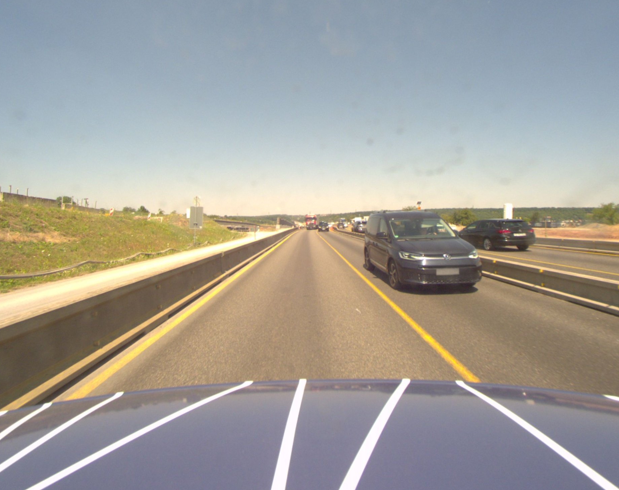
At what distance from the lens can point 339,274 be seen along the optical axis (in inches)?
383

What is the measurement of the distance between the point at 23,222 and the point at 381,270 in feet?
65.2

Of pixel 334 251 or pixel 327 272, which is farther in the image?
pixel 334 251

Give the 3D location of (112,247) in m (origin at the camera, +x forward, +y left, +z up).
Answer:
(19.62, 12.87, -0.13)

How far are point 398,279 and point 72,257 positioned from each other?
52.4ft

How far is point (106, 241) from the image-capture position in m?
20.0

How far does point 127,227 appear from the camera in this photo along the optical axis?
25.8m

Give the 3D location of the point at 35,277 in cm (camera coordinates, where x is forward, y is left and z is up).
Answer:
(988, 899, -104)

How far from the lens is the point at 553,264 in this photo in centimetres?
1077

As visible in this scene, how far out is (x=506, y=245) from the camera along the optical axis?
43.1 feet

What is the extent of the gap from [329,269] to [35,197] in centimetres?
2056

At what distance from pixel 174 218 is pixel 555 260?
187ft

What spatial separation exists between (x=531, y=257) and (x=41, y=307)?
15.9 meters

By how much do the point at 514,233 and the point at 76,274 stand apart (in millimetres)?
17882

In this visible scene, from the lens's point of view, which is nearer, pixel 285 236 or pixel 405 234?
pixel 405 234

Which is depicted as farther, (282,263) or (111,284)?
(282,263)

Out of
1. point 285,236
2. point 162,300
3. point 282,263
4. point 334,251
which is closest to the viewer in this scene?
point 162,300

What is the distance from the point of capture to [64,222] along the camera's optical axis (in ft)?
64.5

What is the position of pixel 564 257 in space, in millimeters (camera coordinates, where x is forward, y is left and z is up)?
(12114, -9875, -470)

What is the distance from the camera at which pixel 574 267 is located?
9.97 metres

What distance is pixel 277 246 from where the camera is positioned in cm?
2256

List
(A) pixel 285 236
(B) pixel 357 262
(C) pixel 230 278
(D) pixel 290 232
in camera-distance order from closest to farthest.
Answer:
(C) pixel 230 278 → (B) pixel 357 262 → (A) pixel 285 236 → (D) pixel 290 232

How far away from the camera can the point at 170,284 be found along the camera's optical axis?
17.9 feet
